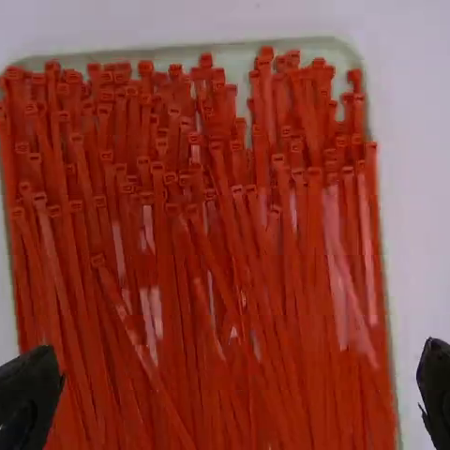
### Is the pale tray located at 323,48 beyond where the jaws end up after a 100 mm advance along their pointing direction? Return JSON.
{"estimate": true}

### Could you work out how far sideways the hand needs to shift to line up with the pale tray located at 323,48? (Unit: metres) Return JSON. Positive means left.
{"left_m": -0.062}

